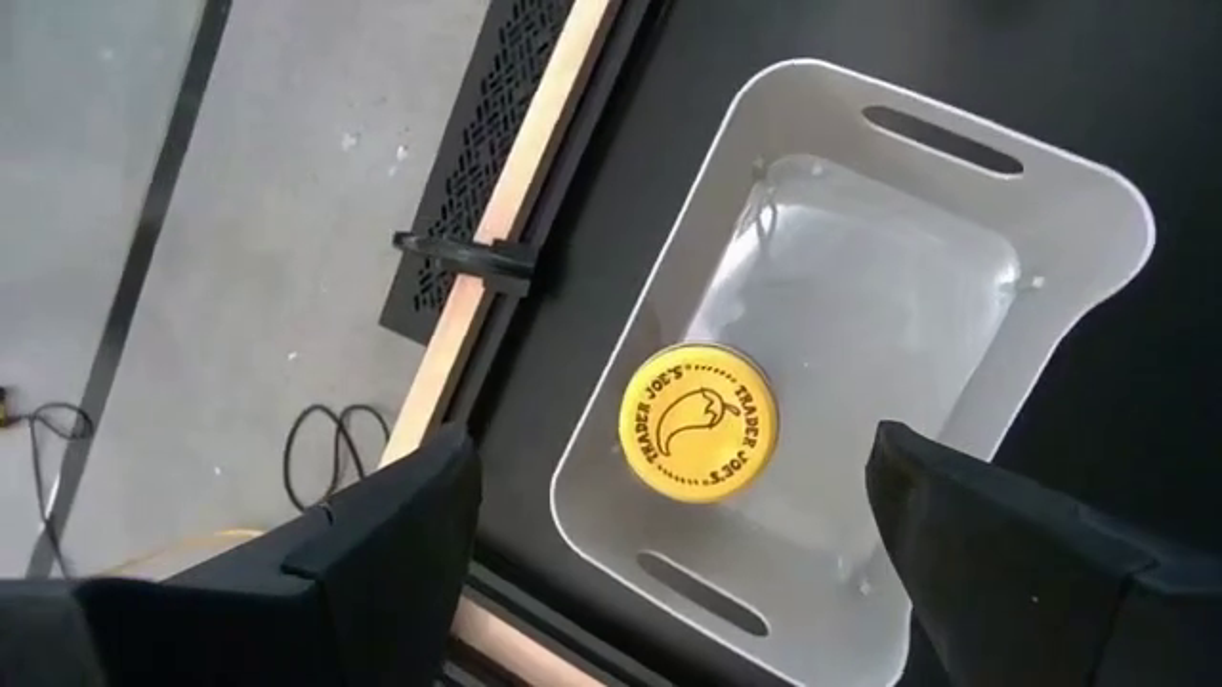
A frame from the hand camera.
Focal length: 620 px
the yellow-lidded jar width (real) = 46 millimeters
